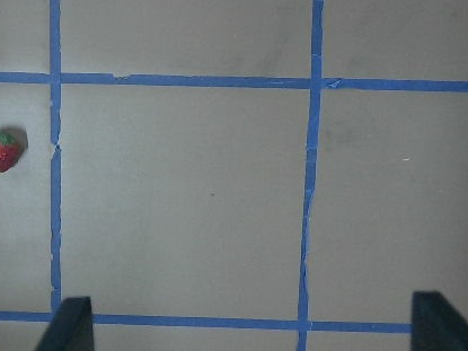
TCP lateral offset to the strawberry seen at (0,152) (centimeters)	20.2 to the left
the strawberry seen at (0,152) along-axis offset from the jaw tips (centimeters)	30.8
